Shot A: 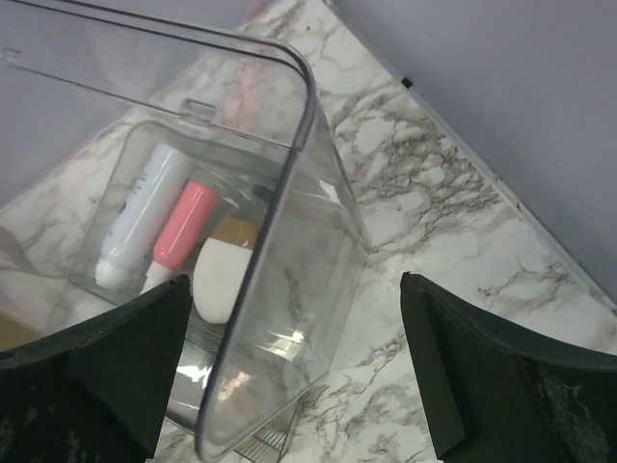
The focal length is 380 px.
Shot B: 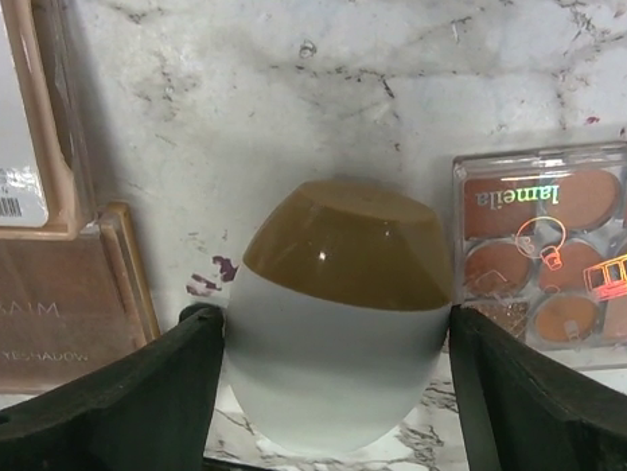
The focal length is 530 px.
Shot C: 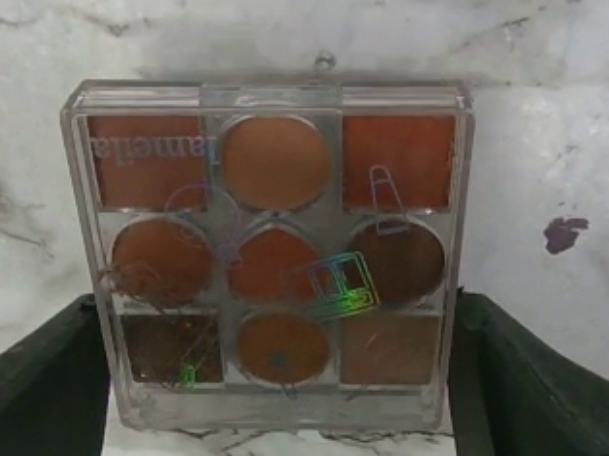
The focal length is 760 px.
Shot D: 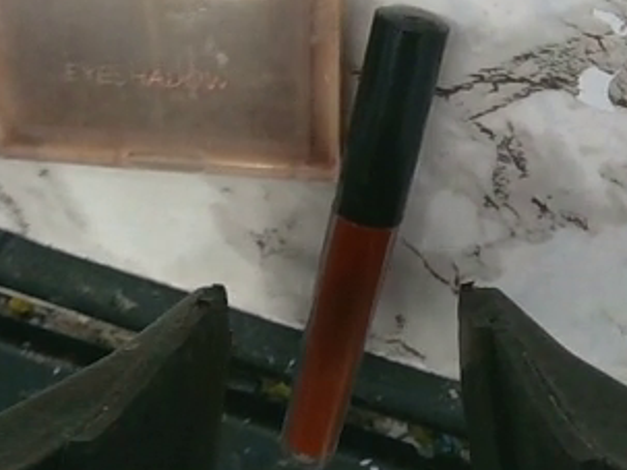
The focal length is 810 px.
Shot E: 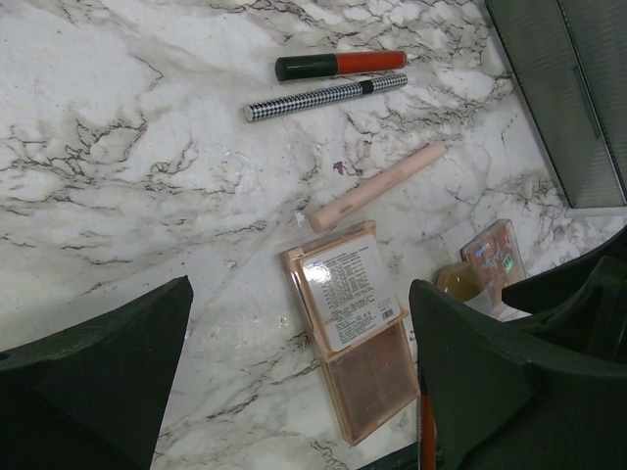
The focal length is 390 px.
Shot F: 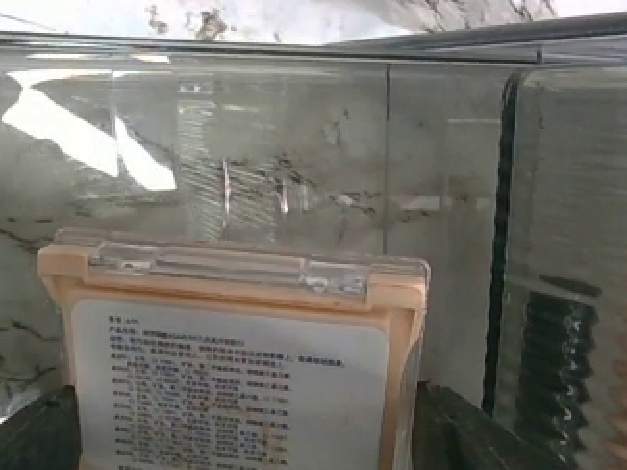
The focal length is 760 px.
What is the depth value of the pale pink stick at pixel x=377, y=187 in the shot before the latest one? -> It's 26.4 centimetres away.
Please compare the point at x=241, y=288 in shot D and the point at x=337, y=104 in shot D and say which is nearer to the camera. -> The point at x=337, y=104 in shot D is closer.
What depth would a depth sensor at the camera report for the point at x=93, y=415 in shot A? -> That's 8.1 centimetres.
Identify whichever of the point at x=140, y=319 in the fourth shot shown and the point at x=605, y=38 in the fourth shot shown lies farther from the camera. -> That would be the point at x=140, y=319 in the fourth shot shown.
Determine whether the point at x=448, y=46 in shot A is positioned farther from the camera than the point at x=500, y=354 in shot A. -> Yes.
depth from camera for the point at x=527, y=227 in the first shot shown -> Estimated at 43.0 centimetres.
